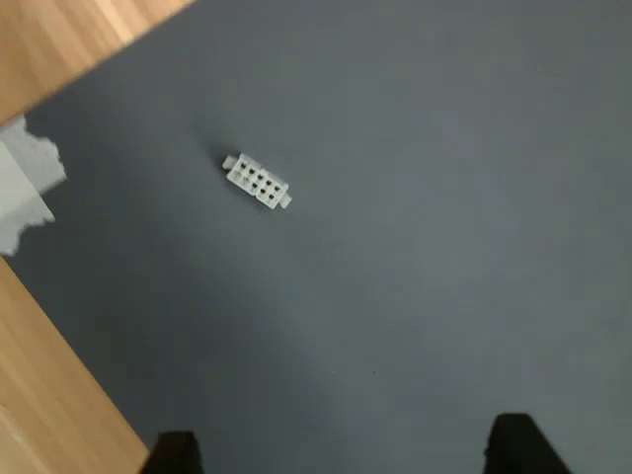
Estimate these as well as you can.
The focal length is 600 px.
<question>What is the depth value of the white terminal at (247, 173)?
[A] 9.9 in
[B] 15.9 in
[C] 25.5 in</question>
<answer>A</answer>
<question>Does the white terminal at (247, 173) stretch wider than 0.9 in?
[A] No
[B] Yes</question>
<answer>A</answer>
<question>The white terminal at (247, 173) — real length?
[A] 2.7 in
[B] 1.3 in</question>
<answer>B</answer>
